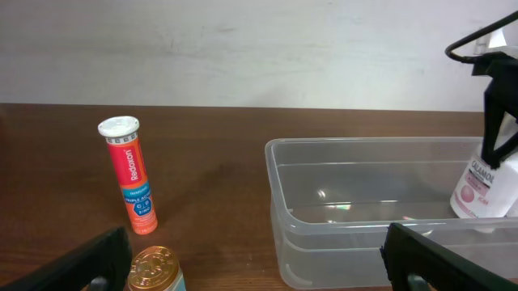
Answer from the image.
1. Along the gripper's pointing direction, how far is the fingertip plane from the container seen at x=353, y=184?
It's 0.214 metres.
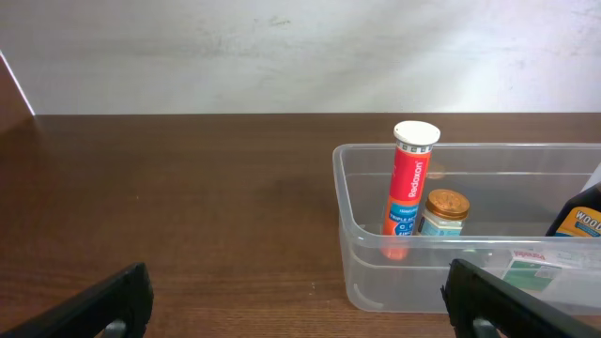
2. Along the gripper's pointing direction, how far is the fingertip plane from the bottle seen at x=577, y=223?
It's 0.158 metres.
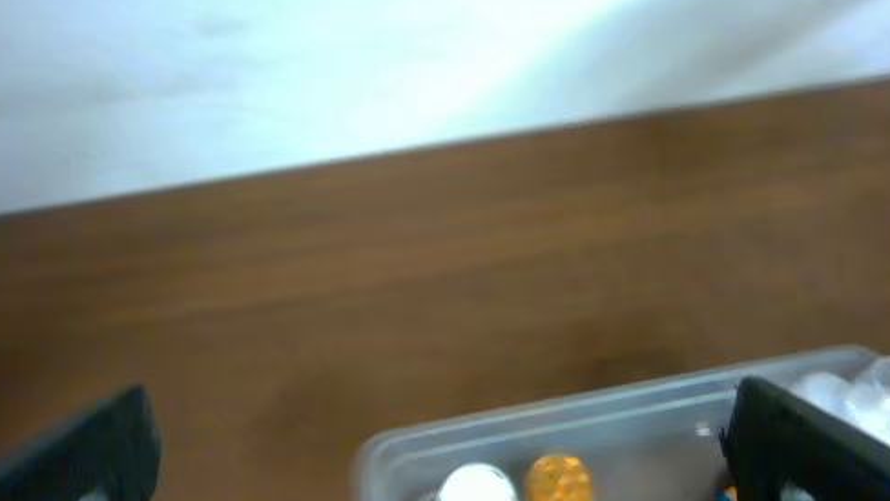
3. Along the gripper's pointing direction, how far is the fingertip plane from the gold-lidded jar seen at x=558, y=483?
It's 0.176 metres.
